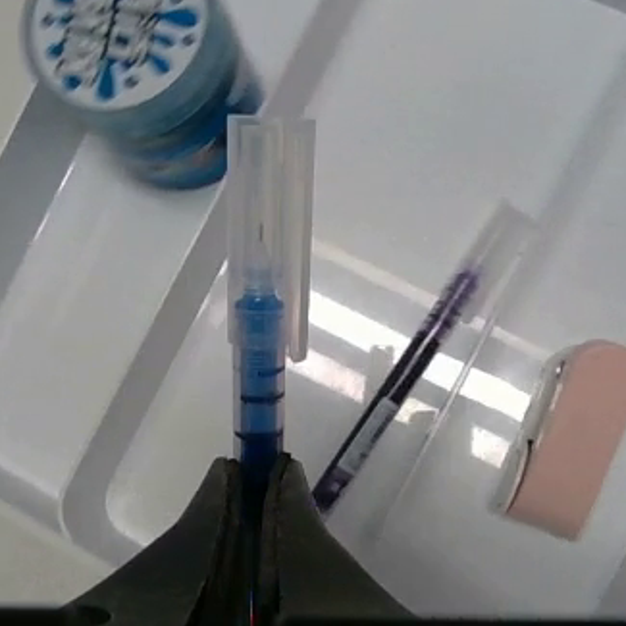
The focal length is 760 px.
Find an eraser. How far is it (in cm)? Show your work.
Location: (578, 438)
Edge pixels: (531, 527), (607, 342)
Size in the image = sqrt((607 - 531)^2 + (527 - 342)^2) = 200 px
Physical size: about 6.3 cm
Distance = focal length * physical size / size in the image = 760 * 6.3 / 200 = 23.9 cm
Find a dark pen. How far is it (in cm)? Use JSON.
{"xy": [418, 374], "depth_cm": 27.3}
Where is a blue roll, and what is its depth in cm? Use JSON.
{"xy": [130, 37], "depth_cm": 23.4}
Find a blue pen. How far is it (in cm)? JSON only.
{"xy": [259, 307], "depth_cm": 13.4}
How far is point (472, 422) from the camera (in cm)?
27.3
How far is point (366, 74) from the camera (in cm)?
28.8
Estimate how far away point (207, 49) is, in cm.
23.4
